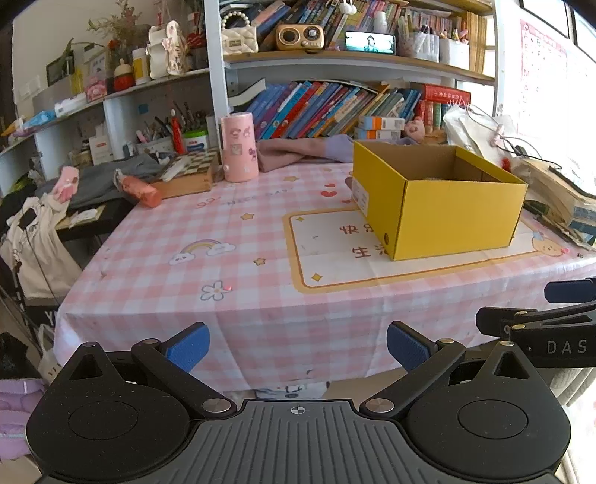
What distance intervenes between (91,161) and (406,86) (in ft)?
3.96

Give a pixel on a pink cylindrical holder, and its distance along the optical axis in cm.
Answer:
(239,148), 59.2 cm

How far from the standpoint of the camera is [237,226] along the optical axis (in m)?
0.46

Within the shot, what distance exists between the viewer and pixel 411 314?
0.33 m

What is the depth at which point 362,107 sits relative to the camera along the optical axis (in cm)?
79.0

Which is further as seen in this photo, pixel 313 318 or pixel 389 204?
pixel 389 204

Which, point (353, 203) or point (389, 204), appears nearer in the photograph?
point (389, 204)

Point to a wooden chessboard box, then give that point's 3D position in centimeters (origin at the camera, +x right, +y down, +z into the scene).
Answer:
(188, 175), at (-25.2, -18.3, 57.8)

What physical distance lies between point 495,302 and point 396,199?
0.23 m

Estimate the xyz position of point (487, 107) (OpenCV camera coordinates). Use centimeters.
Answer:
(75.8, -60.3, 81.7)

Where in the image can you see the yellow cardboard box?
(447, 220)

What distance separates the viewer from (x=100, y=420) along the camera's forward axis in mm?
45

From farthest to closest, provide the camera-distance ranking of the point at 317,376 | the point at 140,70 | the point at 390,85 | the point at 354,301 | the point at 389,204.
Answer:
the point at 390,85 > the point at 140,70 > the point at 317,376 > the point at 389,204 > the point at 354,301

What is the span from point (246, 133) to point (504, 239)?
1.853 ft

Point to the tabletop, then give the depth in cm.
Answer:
(238,261), 37.9 cm

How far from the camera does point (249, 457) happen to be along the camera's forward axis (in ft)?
0.14

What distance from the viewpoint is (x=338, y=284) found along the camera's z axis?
1.091ft

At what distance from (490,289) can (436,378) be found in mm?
350

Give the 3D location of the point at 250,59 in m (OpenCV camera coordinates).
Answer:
(-0.142, -0.567, 0.649)

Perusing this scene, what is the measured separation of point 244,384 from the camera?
39.8 centimetres

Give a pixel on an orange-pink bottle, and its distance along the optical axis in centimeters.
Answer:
[143,190], 53.3 centimeters

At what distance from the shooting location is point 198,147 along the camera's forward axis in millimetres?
800
